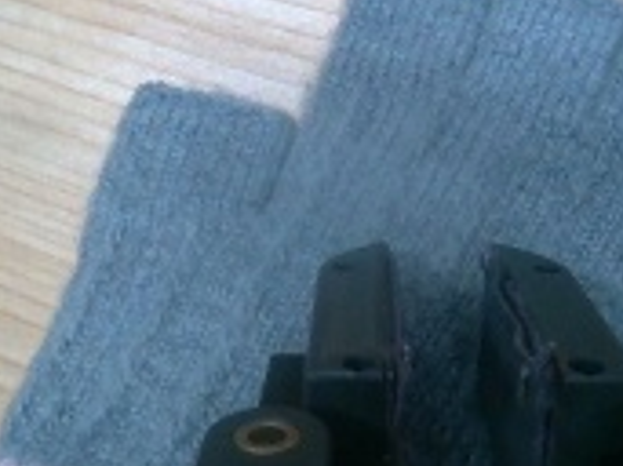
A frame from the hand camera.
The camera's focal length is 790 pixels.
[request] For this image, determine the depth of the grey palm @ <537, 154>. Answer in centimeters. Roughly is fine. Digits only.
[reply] 10
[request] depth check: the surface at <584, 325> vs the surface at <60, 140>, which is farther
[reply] surface at <60, 140>
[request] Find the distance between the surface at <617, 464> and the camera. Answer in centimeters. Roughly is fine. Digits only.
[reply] 7
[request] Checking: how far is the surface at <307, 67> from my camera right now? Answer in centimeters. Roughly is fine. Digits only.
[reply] 14
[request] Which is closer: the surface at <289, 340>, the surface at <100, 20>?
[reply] surface at <289, 340>
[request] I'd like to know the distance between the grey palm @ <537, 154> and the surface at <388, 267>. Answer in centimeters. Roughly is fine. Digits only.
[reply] 3
